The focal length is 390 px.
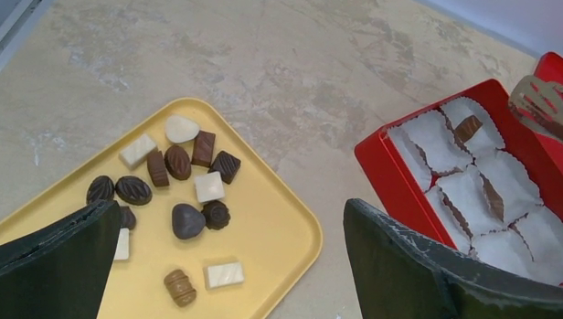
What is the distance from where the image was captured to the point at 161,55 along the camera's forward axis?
1.431ft

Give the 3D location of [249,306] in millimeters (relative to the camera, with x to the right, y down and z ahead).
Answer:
(-31, 138, 374)

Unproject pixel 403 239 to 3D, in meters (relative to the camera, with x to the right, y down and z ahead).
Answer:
(0.031, 0.020, 0.104)

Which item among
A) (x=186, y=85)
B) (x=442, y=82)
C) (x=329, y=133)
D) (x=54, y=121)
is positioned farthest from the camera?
(x=442, y=82)

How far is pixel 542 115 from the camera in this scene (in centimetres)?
37.3

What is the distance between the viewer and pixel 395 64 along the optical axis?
1.794ft

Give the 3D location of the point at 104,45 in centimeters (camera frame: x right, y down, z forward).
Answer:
(-19.8, -12.7, 41.8)

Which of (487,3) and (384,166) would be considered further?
(487,3)

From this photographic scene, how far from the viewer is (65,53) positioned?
15.73 inches

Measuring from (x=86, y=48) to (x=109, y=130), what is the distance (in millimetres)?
101

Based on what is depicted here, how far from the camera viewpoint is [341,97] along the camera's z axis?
497 mm

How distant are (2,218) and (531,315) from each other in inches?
15.55

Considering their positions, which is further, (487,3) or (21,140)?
(487,3)

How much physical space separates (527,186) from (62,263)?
1.802 ft

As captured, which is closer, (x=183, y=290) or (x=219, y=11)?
(x=183, y=290)

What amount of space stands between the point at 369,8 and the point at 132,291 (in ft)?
1.582

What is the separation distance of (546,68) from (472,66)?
139 millimetres

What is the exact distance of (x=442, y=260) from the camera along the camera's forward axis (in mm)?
90

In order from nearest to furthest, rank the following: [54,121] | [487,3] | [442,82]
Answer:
[54,121] < [442,82] < [487,3]

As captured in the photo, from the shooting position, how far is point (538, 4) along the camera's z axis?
23.68 inches

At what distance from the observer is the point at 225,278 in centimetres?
36.2

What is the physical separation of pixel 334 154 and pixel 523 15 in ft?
1.359

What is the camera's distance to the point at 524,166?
20.33 inches
